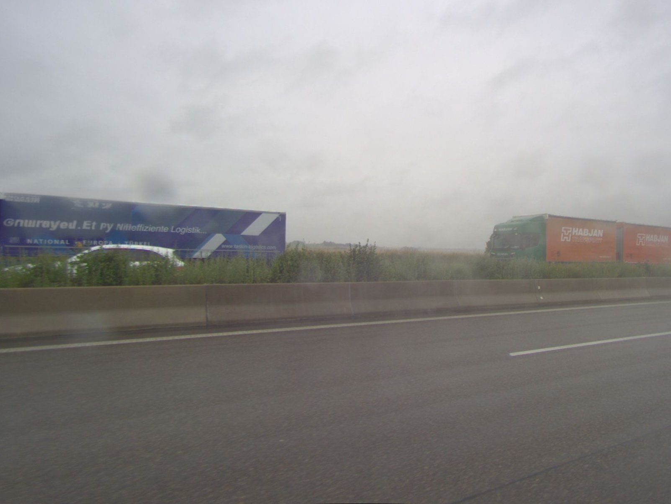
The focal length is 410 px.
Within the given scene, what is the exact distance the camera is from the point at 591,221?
26.2 m

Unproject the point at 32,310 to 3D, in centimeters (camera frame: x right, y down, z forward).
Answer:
(-549, 102, 794)

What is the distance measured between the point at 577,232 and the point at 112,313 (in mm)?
26705

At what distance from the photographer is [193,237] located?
2375 centimetres

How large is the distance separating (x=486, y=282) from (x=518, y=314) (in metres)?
2.45

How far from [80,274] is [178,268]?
1.86 m

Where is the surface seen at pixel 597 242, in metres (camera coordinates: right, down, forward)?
(17.67, -0.62, 26.61)

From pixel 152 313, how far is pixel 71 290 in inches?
57.1

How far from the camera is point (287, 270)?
34.9 feet

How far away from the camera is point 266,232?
25512 millimetres

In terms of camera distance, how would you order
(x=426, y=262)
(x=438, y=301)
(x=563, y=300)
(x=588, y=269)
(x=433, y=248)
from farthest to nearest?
(x=433, y=248) → (x=588, y=269) → (x=563, y=300) → (x=426, y=262) → (x=438, y=301)

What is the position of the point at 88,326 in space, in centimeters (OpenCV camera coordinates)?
(-467, 136, 818)

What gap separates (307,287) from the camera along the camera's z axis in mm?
10211

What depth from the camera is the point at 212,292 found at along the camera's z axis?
928 cm

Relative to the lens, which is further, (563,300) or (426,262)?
(563,300)

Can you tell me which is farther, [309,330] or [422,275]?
[422,275]

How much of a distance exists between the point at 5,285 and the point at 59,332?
1232 mm

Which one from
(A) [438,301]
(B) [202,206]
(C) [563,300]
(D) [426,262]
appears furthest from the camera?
(B) [202,206]

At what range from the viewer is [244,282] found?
376 inches

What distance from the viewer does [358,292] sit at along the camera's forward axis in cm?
1083

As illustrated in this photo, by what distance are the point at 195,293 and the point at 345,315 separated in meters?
3.65

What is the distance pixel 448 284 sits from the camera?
1212cm

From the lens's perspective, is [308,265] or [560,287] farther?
[560,287]
